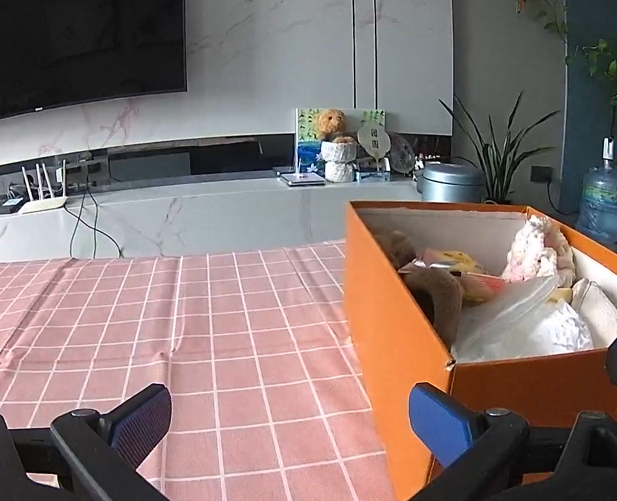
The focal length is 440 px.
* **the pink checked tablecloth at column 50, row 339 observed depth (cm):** 39
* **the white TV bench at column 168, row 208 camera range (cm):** 151
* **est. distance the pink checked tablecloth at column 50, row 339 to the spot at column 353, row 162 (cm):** 145
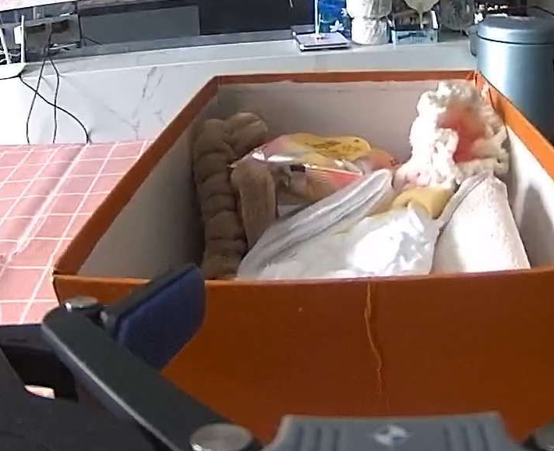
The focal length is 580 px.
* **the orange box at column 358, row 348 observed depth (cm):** 19
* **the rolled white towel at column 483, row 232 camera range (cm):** 26
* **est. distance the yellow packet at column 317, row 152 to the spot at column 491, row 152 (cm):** 11
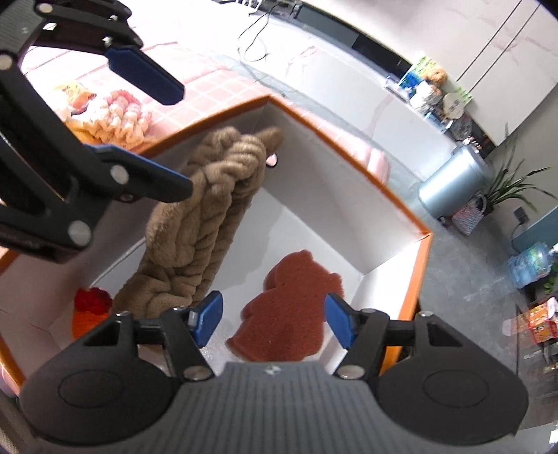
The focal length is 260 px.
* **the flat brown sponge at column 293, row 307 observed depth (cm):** 22
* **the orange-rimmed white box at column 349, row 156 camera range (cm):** 22
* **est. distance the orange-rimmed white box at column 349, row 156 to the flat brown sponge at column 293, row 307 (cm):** 14
